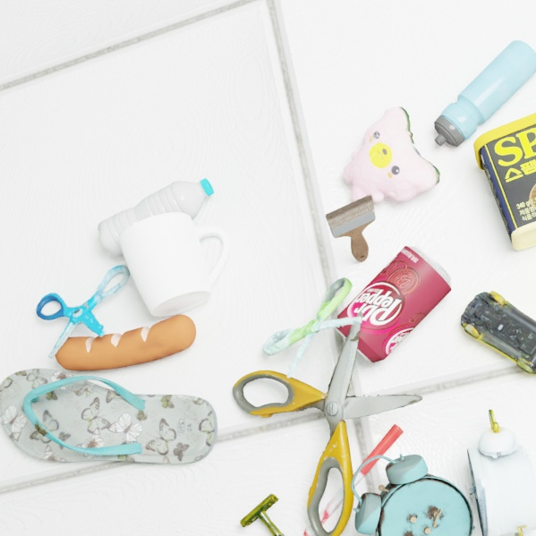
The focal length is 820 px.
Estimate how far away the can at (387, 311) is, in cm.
80.7
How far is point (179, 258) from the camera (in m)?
0.84
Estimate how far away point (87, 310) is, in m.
0.91
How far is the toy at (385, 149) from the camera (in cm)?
84.9
